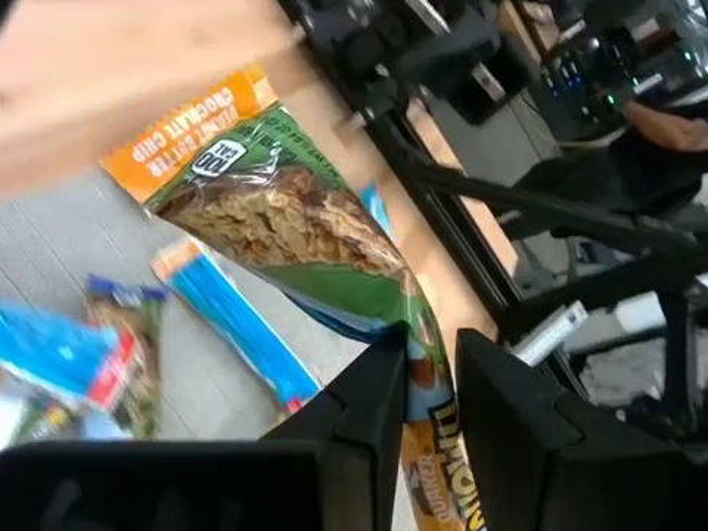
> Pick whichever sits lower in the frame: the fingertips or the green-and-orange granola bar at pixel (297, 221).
the fingertips
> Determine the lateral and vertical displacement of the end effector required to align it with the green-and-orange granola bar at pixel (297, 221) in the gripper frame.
1.2 in to the left, then 1.1 in up
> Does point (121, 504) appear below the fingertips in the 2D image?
yes
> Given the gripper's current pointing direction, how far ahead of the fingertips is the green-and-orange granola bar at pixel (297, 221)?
around 0.3 in
